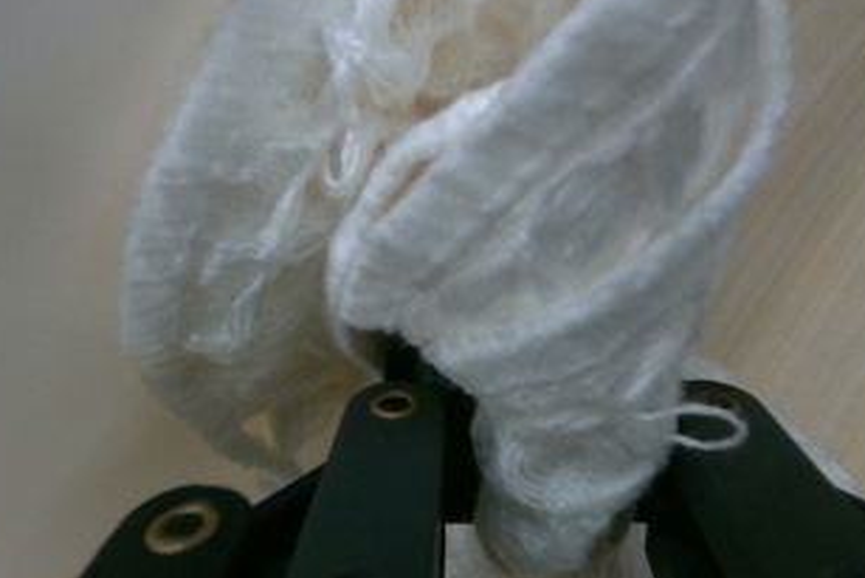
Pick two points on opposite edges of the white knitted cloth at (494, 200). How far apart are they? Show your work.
True span: about 6.4 cm
Opposite edges: (189, 94), (710, 275)
Span in pixels = sqrt((710 - 189)^2 + (275 - 94)^2) = 552 px
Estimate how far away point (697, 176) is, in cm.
6.1
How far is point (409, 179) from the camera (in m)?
0.067
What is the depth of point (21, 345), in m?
0.211
